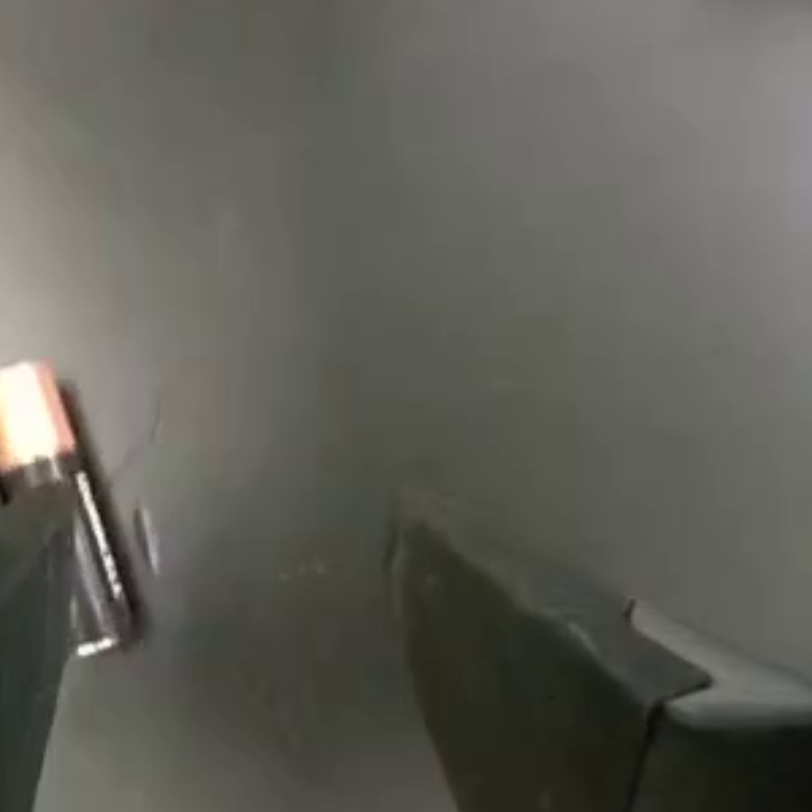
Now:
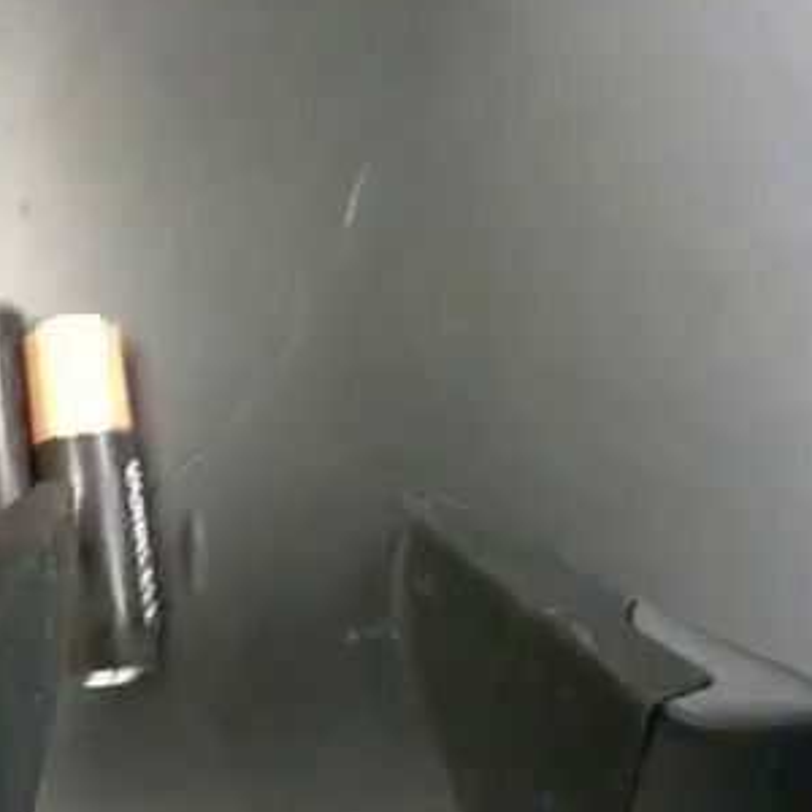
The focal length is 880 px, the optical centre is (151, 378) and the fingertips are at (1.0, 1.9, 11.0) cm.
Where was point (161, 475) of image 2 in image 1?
[106, 477]
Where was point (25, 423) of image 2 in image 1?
out of view
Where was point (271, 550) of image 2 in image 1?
[209, 523]
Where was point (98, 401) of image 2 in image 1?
[44, 429]
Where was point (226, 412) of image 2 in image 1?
[150, 420]
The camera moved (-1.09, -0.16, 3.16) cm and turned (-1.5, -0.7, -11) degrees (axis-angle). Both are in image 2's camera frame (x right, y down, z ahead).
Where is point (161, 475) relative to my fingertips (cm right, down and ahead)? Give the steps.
Match in image 1: (106, 477)
Lens distortion: small
With the camera's turn undone = (106, 477) rotated by (1.5, 0.7, 11) degrees = (101, 444)
Disparity in x = 101 - 161 = -60 px
Pixels from centre = 101 - 151 = -50 px
Depth = (focal length * move right - pixels from centre * move ahead) / disparity = (880 * (-1.09) - (-50) * 3.16) / (-60) = (-959.2 - (-158)) / (-60) = -801.2 / (-60) = 13.4 cm
Right of the camera = (x - centre x) * depth / focal length = (161 - 151) * 13.4 / 880 = 0.2 cm
Down from the camera = (y - centre y) * depth / focal length = (475 - 378) * 13.4 / 880 = 1.5 cm
Offset = (right, down, depth) - fingertips = (0.2, 1.5, 13.4) - (1.0, 1.9, 11.0) = (-0.8, -0.4, 2.4) cm
Between the fingers? no
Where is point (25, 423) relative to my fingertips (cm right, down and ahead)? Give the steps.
Match in image 1: out of view, so can't triangulate
Depth by eye ~ 13.7 cm
Right of the camera = (x - centre x) * depth / focal length = (25 - 151) * 13.7 / 880 = -2.0 cm
Down from the camera = (y - centre y) * depth / focal length = (423 - 378) * 13.7 / 880 = 0.7 cm
Offset = (right, down, depth) - fingertips = (-2.0, 0.7, 13.7) - (1.0, 1.9, 11.0) = (-3.0, -1.2, 2.7) cm
Between the fingers? no
